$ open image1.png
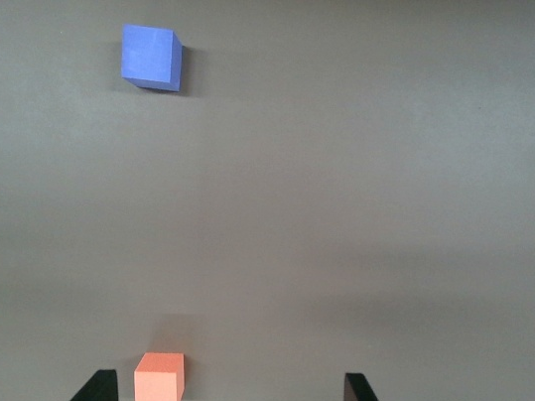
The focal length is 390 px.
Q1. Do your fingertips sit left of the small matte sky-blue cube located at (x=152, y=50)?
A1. No.

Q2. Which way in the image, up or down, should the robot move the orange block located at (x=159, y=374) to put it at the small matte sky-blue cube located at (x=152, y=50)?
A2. Up.

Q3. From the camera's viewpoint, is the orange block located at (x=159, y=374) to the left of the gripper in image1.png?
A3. Yes.

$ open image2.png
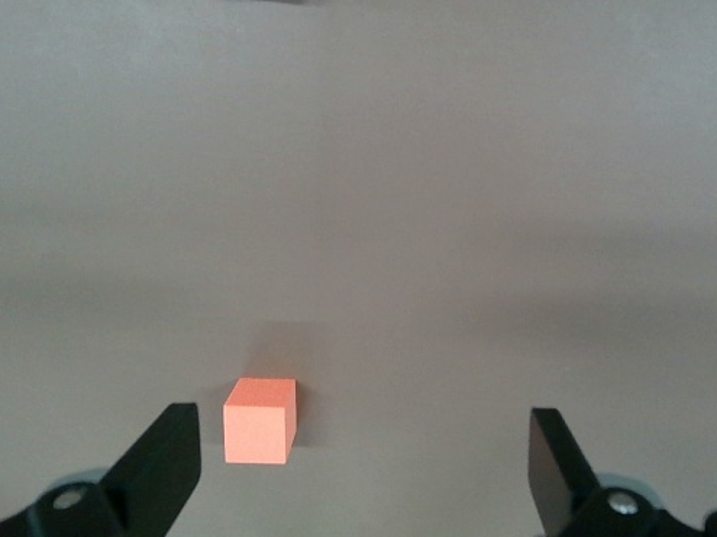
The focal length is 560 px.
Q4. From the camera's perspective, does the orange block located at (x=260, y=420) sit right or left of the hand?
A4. Left.

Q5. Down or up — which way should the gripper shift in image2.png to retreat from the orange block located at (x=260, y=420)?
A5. Up.

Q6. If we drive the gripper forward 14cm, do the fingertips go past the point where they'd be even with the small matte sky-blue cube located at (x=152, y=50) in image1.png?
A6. No.

